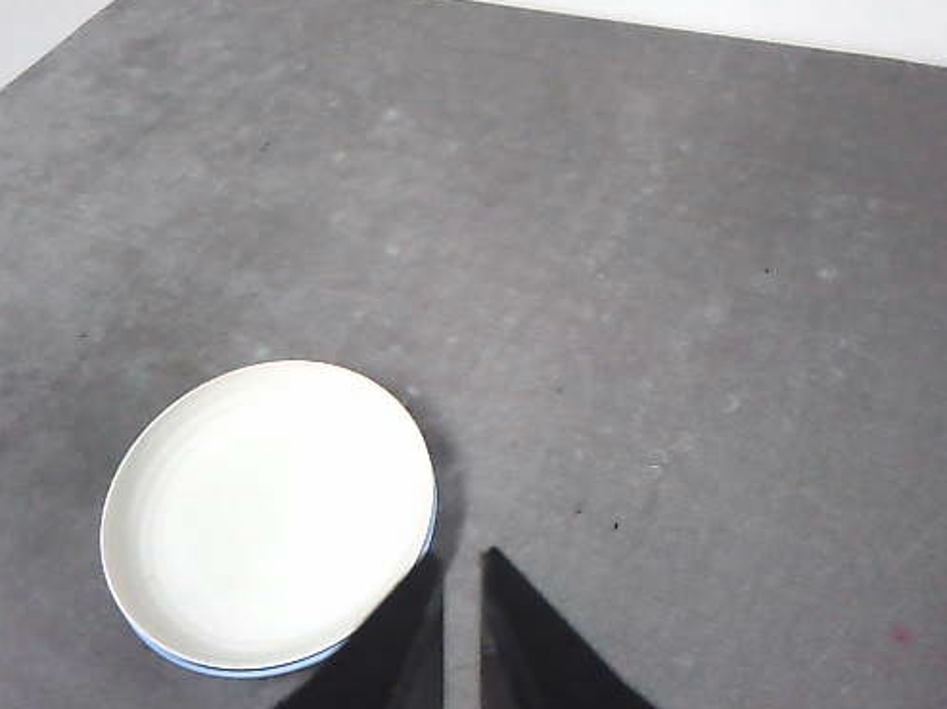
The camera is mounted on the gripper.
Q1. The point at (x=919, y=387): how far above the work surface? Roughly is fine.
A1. approximately 0 in

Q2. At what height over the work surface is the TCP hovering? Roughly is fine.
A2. approximately 14 in

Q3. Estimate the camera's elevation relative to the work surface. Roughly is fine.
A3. approximately 19 in

